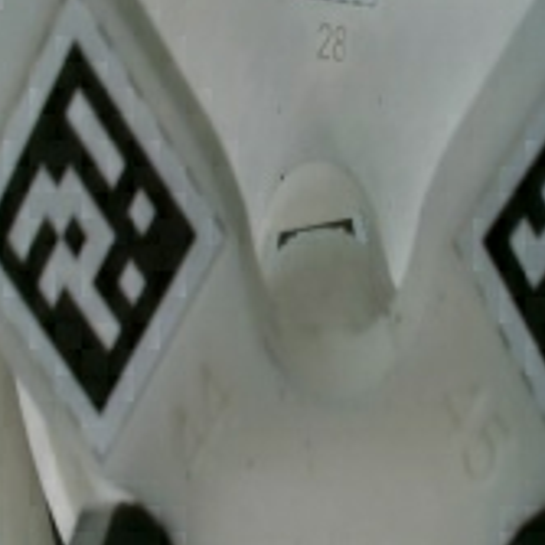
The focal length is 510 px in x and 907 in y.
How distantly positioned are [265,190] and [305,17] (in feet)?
0.111

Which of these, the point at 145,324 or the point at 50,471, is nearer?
the point at 145,324

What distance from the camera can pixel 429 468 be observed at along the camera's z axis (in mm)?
68

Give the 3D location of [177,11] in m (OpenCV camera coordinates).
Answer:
(-0.030, -0.046, 0.164)

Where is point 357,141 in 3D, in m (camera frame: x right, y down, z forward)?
(0.028, -0.024, 0.167)

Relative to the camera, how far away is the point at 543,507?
2.78 inches

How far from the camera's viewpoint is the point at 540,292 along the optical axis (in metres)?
0.060

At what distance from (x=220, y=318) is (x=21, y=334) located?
24 millimetres

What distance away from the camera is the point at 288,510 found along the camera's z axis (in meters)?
0.071

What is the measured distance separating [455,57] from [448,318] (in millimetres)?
111

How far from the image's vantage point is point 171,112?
2.38 inches

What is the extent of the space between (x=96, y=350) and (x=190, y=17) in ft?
0.364

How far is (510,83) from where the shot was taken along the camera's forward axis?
59 millimetres

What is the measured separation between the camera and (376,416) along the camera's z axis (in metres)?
0.067

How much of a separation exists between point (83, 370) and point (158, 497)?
0.014 m

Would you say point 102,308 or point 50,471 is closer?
point 102,308

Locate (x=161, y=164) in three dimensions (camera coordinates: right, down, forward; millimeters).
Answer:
(-13, -7, 61)

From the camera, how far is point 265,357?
6.6cm

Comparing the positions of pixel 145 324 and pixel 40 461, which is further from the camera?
pixel 40 461

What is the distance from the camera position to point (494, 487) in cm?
6.8

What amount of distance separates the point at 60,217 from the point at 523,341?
0.056 meters
